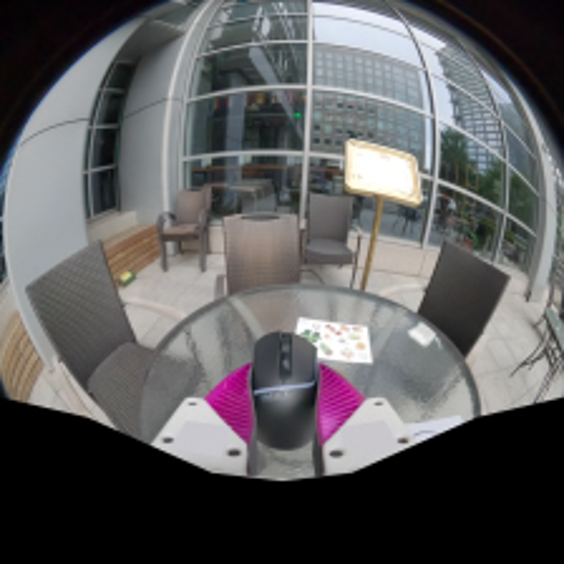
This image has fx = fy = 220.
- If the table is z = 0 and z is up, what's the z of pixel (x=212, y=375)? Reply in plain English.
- Its height is 0.0 centimeters.
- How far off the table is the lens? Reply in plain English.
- It's 42.2 centimeters up.
